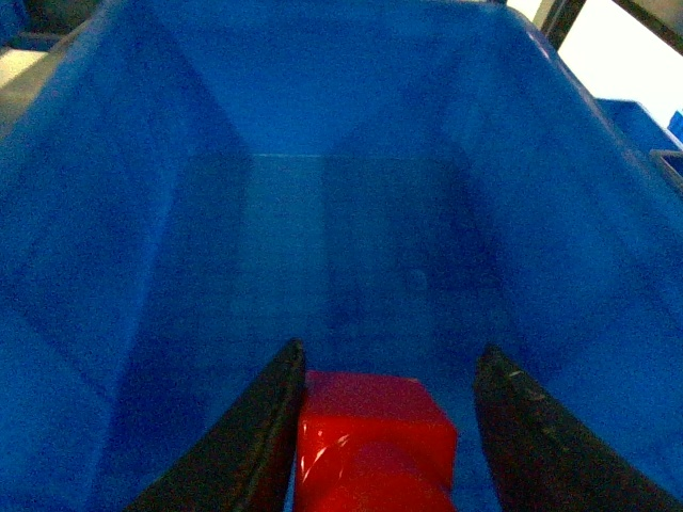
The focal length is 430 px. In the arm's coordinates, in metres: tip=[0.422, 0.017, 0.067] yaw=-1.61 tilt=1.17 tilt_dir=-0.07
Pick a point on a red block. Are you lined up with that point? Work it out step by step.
Red block: pixel (368, 442)
Spot straight below the gripper: (385, 362)
Error right in the picture ≈ -0.006 m
Error up in the picture ≈ -0.021 m
Picture right, in the arm's axes = (cos(yaw), sin(yaw)) = (cos(-1.61), sin(-1.61)) = (-0.039, -0.999)
Picture up, in the arm's axes = (-sin(yaw), cos(yaw)) = (0.999, -0.039)
Move = error right × picture right + error up × picture up = -0.006 × (-0.039, -0.999) + (-0.021) × (0.999, -0.039) = (-0.021, 0.007) m
Target = tip + move = (0.422, 0.017) + (-0.021, 0.007) = (0.401, 0.024) m
Distance to move = √((-0.021)² + 0.007²) = 0.022 m
Lined up (within 0.02 m)? 0.022 ≥ 0.02, so no
